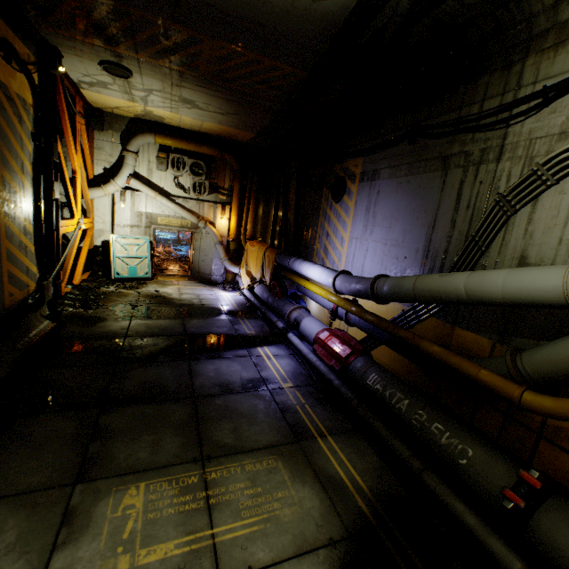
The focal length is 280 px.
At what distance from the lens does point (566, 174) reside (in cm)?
392

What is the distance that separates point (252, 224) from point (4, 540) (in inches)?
520

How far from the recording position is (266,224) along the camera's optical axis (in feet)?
52.2

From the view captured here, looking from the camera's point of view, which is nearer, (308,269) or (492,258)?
(492,258)

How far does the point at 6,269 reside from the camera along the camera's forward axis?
19.5 feet

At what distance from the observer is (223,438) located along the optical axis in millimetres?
4477

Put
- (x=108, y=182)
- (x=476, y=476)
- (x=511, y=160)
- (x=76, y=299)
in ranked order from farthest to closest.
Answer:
(x=108, y=182) > (x=76, y=299) > (x=511, y=160) > (x=476, y=476)

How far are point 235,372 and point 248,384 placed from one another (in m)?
0.57

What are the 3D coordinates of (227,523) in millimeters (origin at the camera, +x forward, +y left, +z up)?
(3242, 654, -2720)

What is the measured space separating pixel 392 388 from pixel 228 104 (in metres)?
9.98

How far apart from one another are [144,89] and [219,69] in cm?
352

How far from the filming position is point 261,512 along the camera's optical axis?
3.41m

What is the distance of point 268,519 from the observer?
3344mm

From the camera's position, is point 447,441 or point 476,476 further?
point 447,441

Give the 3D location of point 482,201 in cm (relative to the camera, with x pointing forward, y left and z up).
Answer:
(503, -350, 147)

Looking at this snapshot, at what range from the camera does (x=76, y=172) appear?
404 inches

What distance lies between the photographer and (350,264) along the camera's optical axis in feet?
27.9

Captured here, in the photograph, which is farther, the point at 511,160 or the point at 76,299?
the point at 76,299

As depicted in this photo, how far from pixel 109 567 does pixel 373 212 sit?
7.92 meters

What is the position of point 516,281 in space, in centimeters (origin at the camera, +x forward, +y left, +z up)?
(342, -278, 4)

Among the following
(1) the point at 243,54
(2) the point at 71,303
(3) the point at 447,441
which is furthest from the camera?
(2) the point at 71,303

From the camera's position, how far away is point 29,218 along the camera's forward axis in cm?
682

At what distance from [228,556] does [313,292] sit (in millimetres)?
6199
